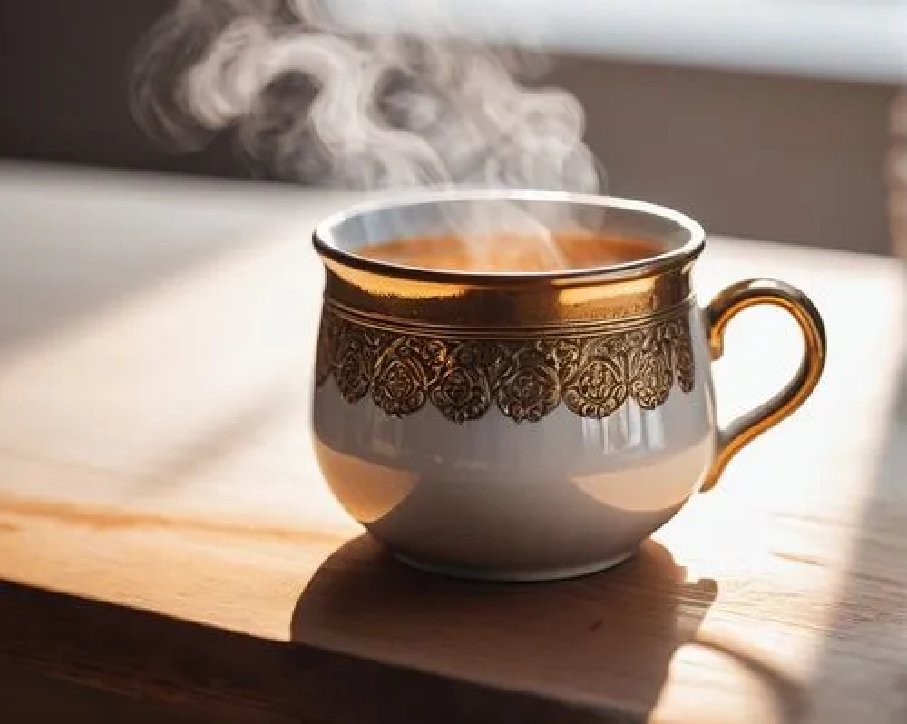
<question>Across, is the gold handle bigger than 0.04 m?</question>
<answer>No</answer>
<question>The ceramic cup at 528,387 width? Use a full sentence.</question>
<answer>The ceramic cup at 528,387 measures 0.106 m across.</answer>
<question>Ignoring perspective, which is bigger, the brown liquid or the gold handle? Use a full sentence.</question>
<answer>Looking at the brown liquid and the gold handle, the one that is larger in reality is the brown liquid.</answer>
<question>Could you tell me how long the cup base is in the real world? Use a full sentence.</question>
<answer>The estimated length of the cup base is 0.051 m.</answer>
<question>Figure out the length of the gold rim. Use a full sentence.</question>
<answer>The object referred to as the gold rim is roughly 0.083 m long.</answer>
